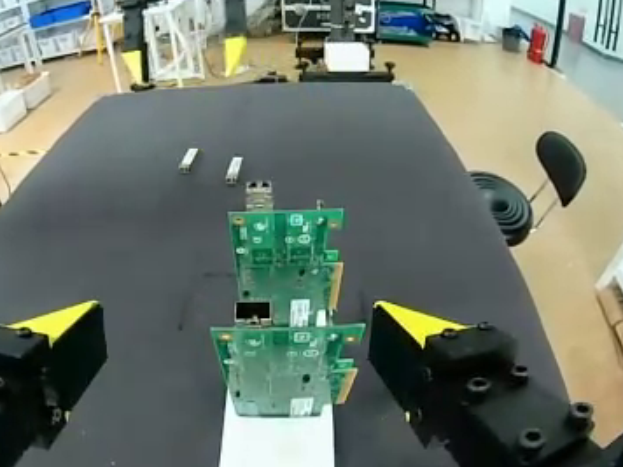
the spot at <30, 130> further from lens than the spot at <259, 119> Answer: Yes
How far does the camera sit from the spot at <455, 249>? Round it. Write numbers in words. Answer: Thirty-eight centimetres
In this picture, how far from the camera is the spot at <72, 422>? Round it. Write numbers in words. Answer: Twenty-two centimetres
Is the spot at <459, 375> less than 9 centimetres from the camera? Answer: Yes
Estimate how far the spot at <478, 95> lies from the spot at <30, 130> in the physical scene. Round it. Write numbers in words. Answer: Three hundred forty-nine centimetres
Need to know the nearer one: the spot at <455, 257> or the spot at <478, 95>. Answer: The spot at <455, 257>
